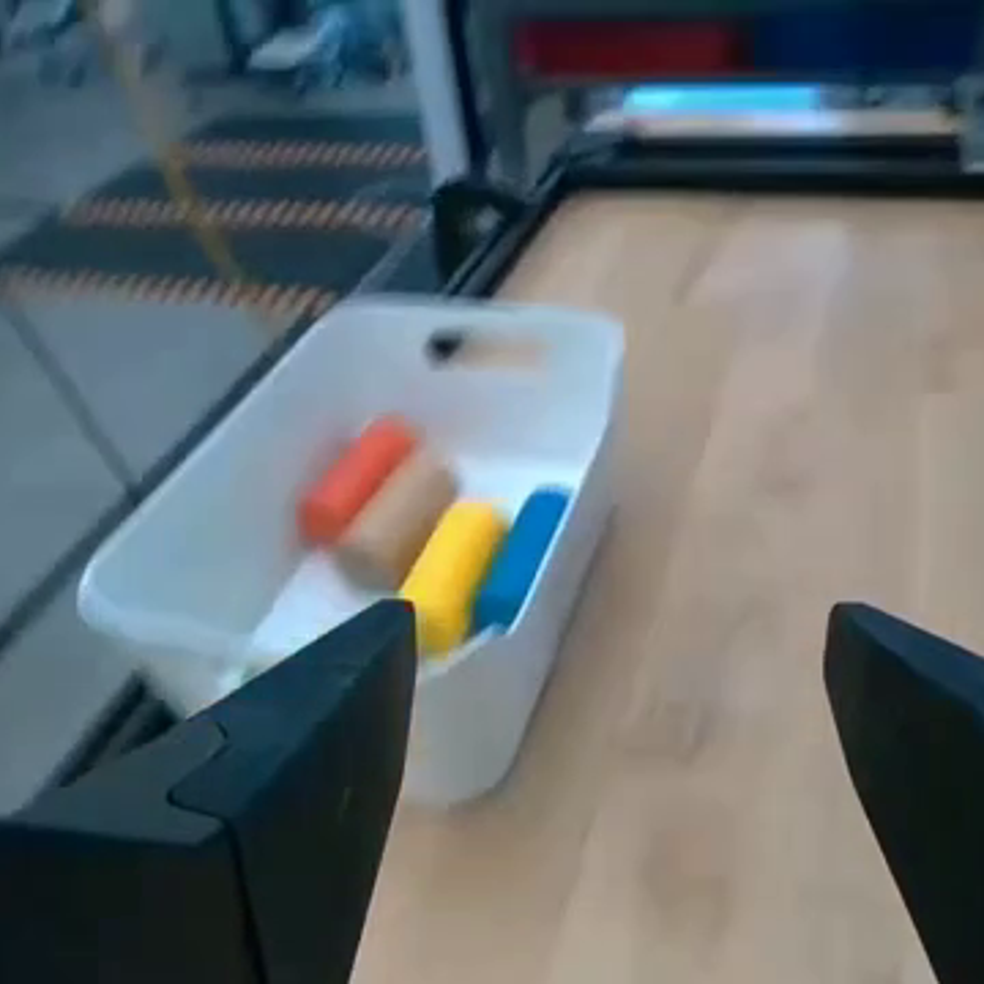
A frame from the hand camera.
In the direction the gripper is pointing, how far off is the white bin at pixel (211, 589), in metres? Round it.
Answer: 0.21 metres
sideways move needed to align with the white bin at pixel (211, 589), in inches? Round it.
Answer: left: 5 inches
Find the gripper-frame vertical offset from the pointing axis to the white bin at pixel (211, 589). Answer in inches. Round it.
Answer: down: 4 inches
